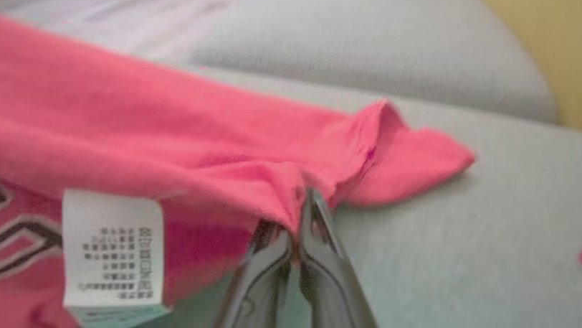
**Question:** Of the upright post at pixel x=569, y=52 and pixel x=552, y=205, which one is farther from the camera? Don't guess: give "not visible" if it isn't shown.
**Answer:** not visible

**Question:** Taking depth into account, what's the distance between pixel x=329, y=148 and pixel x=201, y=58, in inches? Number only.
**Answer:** 14.7

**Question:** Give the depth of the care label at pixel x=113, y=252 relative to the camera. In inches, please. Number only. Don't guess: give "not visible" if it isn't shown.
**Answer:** 3.6

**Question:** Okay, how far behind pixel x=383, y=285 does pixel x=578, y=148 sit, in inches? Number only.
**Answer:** 5.0

